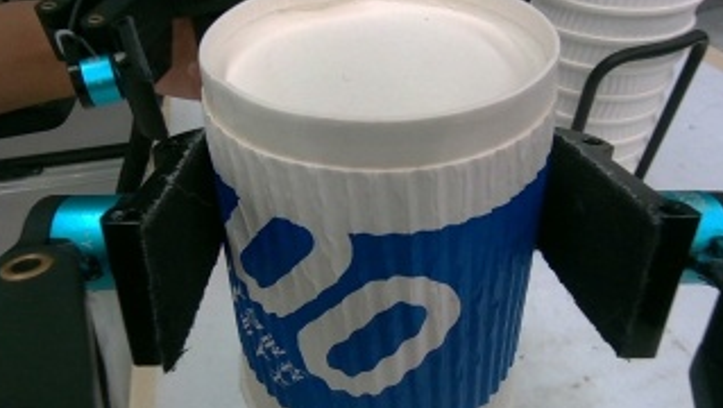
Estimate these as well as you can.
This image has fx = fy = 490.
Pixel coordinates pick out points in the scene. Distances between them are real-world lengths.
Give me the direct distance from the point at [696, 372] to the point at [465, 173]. 4.7 cm
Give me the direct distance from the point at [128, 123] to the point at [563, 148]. 170.8 cm
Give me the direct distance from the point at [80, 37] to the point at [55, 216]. 10.3 cm
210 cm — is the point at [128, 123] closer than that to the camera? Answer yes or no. yes
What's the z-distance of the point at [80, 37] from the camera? 15.4 cm
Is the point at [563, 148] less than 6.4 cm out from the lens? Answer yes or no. no
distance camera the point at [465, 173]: 6.9 cm
